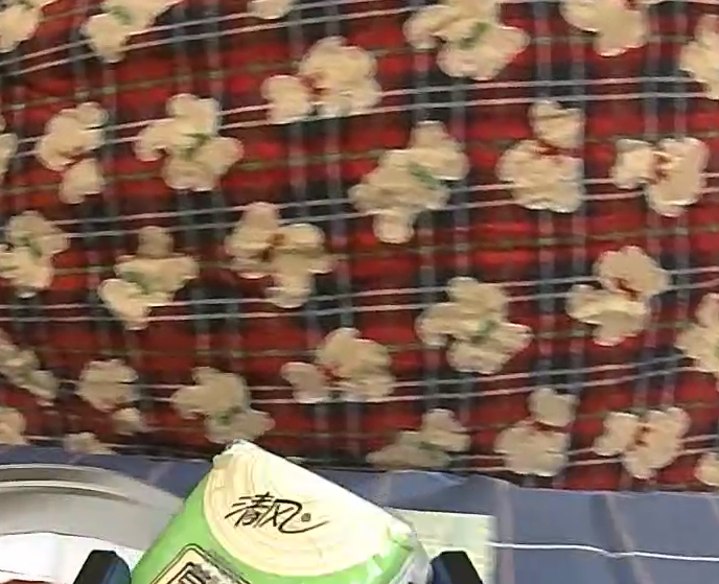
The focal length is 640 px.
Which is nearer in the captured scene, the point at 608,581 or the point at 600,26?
the point at 608,581

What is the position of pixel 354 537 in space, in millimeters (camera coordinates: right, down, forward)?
(0, 42, 104)

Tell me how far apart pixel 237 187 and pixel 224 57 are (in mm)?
96

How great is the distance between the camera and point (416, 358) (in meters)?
0.46

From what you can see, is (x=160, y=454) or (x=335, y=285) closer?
(x=335, y=285)

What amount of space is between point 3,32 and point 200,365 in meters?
0.33

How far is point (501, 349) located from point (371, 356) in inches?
3.72

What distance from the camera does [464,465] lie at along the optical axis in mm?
489

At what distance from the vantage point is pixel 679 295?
440 millimetres

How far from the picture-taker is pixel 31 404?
1.729 ft

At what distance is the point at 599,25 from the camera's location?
0.40 metres

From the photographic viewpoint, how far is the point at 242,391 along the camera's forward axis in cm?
48.1

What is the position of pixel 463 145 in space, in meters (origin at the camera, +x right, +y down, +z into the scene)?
(0.072, -0.100, 0.428)

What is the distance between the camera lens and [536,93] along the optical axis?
417 mm

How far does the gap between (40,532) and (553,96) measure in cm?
43.9

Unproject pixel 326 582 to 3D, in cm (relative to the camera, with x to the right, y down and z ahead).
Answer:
(-0.5, 4.8, 9.9)

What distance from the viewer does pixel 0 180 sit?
0.46 metres

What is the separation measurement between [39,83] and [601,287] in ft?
1.49

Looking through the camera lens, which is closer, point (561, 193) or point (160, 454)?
point (561, 193)

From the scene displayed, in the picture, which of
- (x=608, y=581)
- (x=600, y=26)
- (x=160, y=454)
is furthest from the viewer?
(x=160, y=454)

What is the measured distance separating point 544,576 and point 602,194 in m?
0.26

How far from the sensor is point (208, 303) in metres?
0.47

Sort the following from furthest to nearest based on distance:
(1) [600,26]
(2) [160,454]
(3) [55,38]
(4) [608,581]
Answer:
(2) [160,454]
(3) [55,38]
(1) [600,26]
(4) [608,581]
